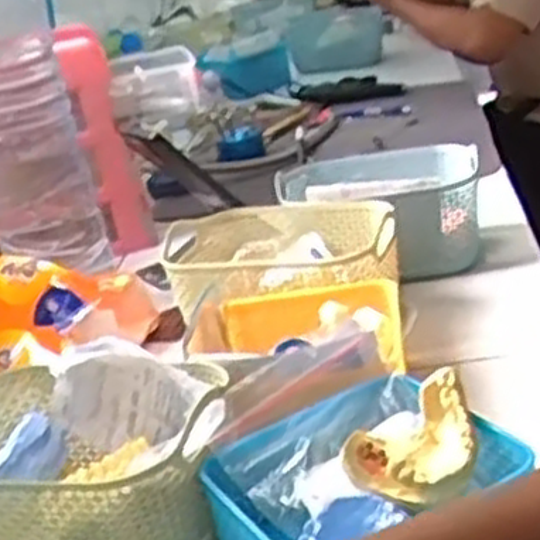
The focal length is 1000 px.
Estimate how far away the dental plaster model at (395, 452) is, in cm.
50.3
